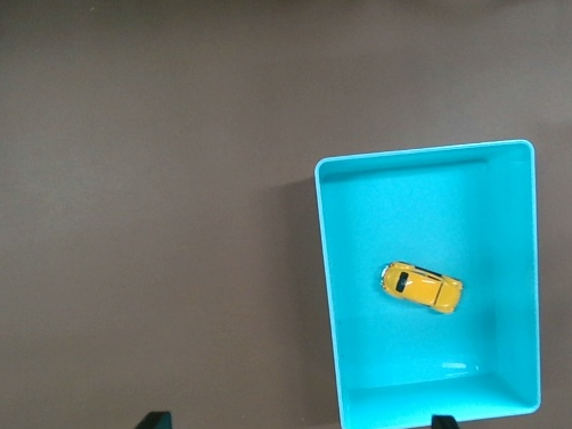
Prompt: I need the length of the yellow beetle car. Tell me briefly.
Response: Measured end to end, the yellow beetle car is approximately 10.5 cm.

Prompt: Width of the yellow beetle car please. Tell me briefly.
Response: The breadth of the yellow beetle car is about 4.2 cm.

Prompt: Please report the distance between the lens and the yellow beetle car. Tell me briefly.
Response: Along the camera's viewing axis, the yellow beetle car is 55.4 cm out.

